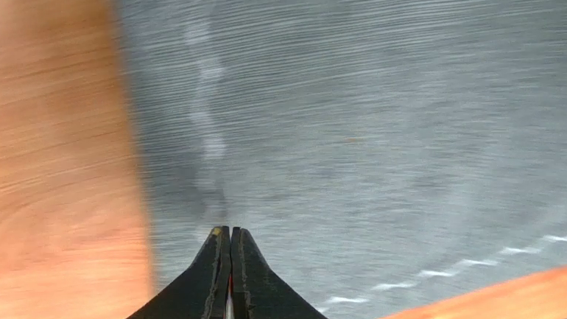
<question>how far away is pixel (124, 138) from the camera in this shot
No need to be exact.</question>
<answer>Approximately 133 millimeters</answer>
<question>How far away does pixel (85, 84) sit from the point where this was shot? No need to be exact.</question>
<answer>Approximately 120 millimeters</answer>
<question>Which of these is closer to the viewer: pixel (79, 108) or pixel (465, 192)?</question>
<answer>Pixel (79, 108)</answer>
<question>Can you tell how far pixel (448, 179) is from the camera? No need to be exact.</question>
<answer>Approximately 193 millimeters</answer>
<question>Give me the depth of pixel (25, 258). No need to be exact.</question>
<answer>Approximately 144 millimeters</answer>
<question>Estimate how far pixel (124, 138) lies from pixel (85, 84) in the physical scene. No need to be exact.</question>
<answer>Approximately 20 millimeters</answer>
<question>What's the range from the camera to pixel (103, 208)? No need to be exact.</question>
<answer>Approximately 144 millimeters</answer>
